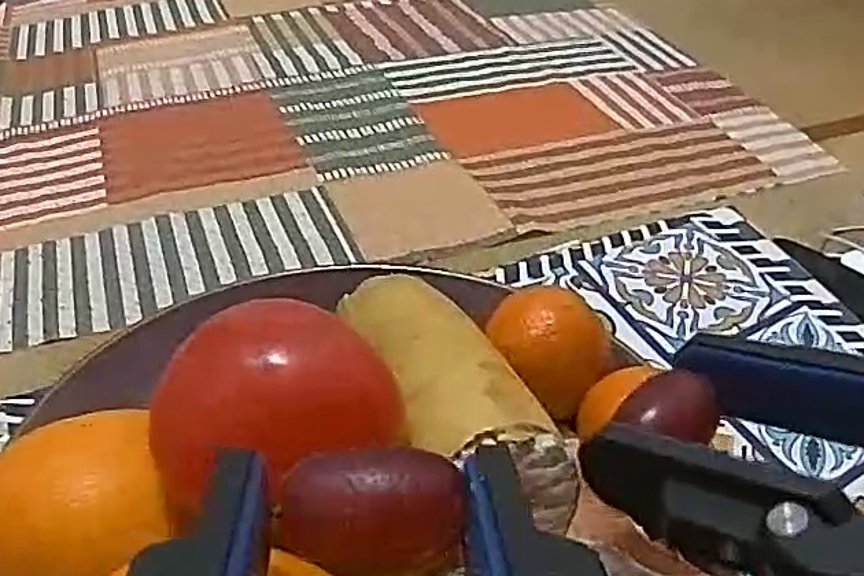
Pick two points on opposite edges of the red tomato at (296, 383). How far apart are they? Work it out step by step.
Actual span ≈ 4.5 cm
Endpoints: (150, 433), (379, 355)
Span in pixels = √((379 - 150)² + (433 - 355)²) = 242 px
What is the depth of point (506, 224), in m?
0.667
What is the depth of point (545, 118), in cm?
81.0
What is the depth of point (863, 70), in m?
0.948
